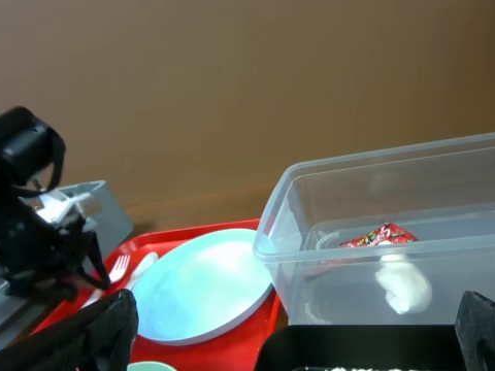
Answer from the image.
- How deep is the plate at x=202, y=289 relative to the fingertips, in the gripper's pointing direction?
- approximately 9.3 inches
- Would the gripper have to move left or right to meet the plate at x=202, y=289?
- left
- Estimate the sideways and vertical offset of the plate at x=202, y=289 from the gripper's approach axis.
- 4.5 inches to the left and 8.1 inches down
